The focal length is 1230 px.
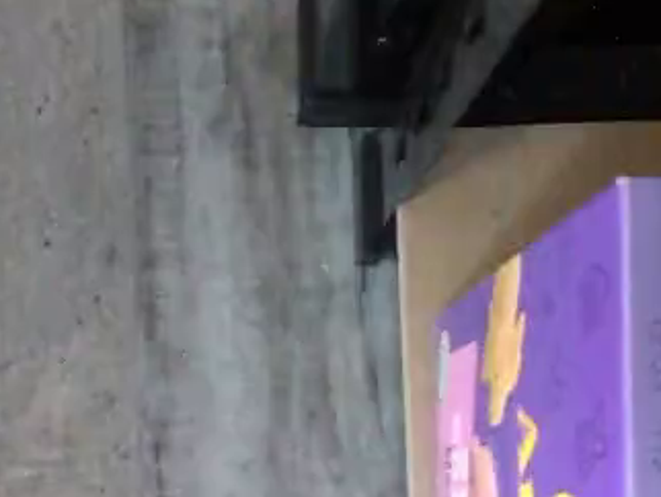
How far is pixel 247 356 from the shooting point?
18.29 inches

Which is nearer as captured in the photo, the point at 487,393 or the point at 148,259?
the point at 487,393

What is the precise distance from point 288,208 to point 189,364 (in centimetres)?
7.1

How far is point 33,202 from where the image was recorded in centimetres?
46.6

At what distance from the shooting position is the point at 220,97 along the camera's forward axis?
48.3cm

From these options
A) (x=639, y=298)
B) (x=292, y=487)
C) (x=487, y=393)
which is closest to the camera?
(x=639, y=298)

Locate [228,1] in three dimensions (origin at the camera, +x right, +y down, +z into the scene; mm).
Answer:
(-40, -96, 490)

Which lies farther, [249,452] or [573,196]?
[249,452]

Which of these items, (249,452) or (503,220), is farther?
(249,452)

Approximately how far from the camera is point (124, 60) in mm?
481

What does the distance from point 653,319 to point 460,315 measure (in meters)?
0.145

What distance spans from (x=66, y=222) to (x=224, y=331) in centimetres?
7.3

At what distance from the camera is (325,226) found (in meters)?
0.478

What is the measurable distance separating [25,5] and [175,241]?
0.356ft

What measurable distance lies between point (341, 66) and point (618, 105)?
0.095m

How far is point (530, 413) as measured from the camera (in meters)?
0.251

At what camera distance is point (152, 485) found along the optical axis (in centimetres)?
45.0

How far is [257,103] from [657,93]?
163mm

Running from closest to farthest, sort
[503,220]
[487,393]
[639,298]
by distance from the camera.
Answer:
[639,298], [487,393], [503,220]

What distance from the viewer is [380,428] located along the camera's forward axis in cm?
46.5

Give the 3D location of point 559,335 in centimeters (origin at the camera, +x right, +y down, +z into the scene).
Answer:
(4.3, 1.6, 23.4)

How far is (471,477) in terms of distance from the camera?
310 mm

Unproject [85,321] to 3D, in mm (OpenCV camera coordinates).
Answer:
(-92, 27, 459)
